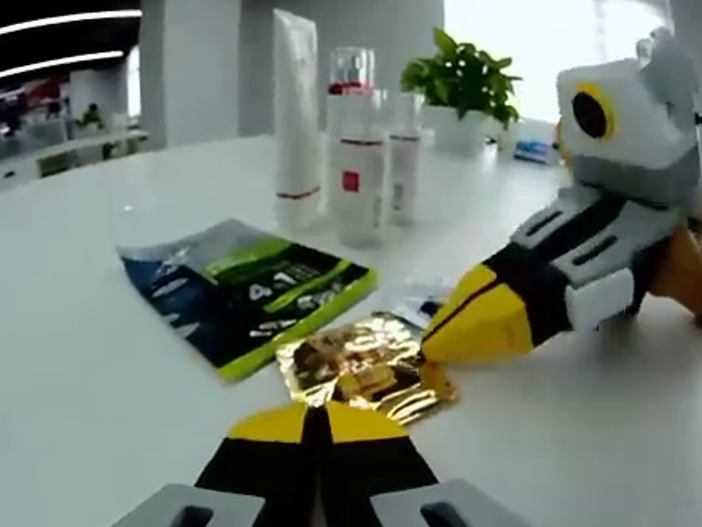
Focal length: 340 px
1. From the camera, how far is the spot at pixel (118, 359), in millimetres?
Approx. 133 mm
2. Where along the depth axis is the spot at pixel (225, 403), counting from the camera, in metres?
Approx. 0.123 m
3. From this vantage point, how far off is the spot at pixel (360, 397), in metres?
Approx. 0.131 m
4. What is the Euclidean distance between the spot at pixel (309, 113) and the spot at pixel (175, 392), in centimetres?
Approx. 22.2 cm
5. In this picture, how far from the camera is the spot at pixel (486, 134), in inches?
Approx. 34.7 in
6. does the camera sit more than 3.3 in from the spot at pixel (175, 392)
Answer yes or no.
Yes
